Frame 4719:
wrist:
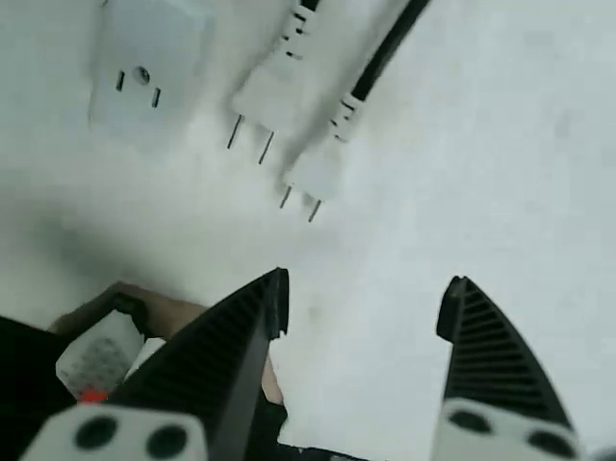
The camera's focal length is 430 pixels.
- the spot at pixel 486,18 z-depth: 137 mm
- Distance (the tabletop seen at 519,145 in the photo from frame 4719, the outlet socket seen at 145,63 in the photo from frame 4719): 130 mm
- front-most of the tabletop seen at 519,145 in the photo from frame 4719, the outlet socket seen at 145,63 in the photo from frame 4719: The outlet socket
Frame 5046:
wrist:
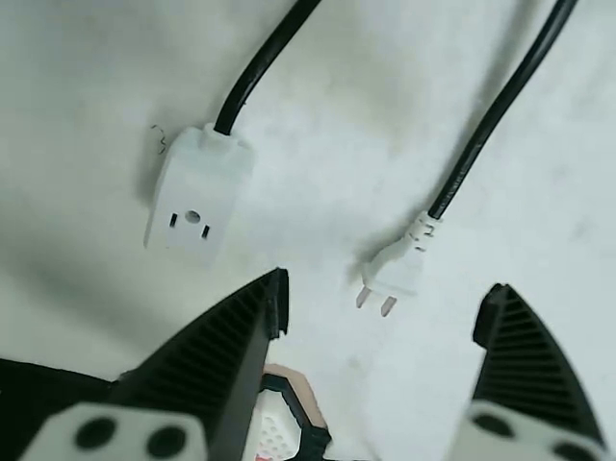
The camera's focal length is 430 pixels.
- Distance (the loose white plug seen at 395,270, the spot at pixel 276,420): 133 mm
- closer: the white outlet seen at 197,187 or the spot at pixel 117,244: The white outlet seen at 197,187
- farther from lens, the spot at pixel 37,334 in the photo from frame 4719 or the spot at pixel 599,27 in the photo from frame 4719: The spot at pixel 37,334 in the photo from frame 4719
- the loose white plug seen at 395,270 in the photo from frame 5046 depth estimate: 170 mm
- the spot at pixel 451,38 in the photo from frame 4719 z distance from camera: 141 mm
